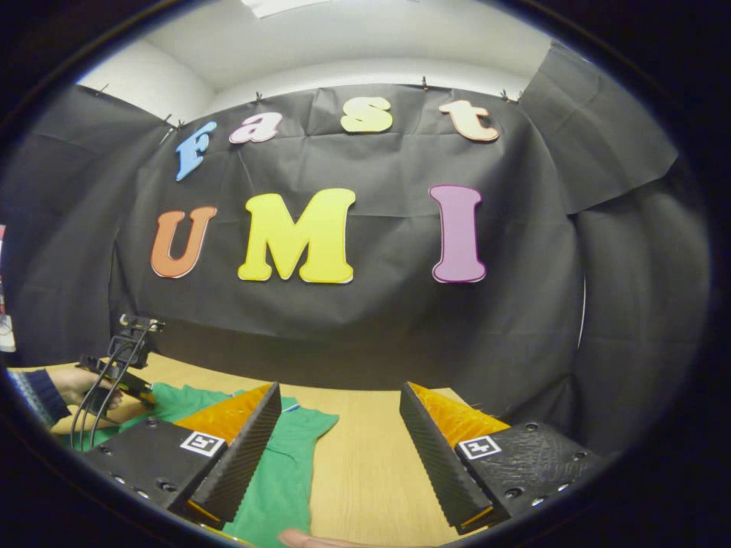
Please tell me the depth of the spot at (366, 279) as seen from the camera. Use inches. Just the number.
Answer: 25.1
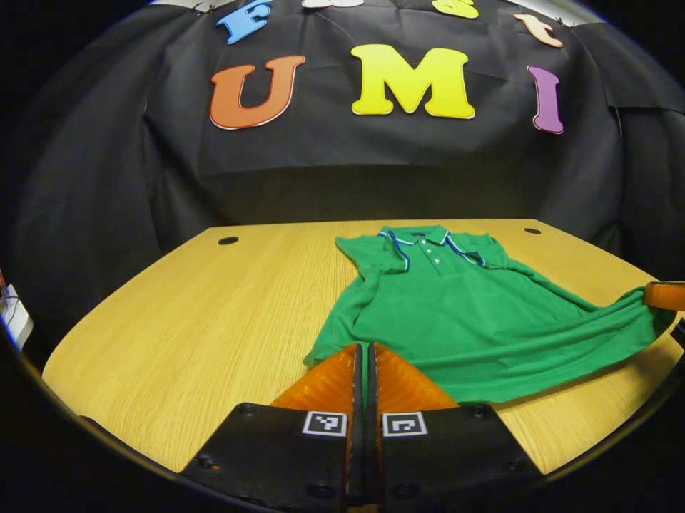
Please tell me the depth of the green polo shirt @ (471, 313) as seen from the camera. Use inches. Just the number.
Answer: 8.9
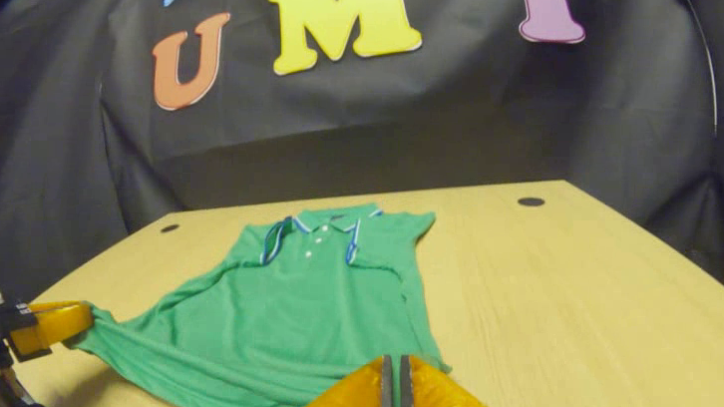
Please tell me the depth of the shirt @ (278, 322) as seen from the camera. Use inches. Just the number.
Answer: 10.3
